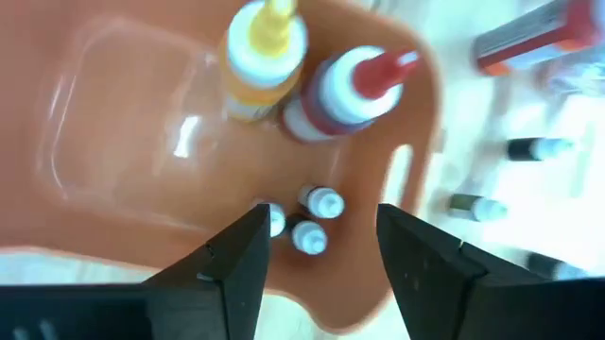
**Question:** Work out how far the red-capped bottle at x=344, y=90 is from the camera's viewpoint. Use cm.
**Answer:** 11.4 centimetres.

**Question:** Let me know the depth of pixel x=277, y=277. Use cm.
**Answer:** 17.1 centimetres.

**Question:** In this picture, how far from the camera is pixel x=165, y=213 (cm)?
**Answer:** 18.9 centimetres.

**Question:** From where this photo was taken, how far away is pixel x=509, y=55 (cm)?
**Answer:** 21.5 centimetres.

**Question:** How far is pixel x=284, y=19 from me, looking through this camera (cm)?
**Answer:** 9.4 centimetres.

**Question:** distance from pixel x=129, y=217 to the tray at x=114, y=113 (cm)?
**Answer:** 6.3 centimetres.

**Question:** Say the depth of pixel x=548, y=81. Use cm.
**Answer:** 24.5 centimetres.

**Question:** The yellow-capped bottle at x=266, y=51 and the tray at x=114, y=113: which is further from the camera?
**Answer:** The tray.

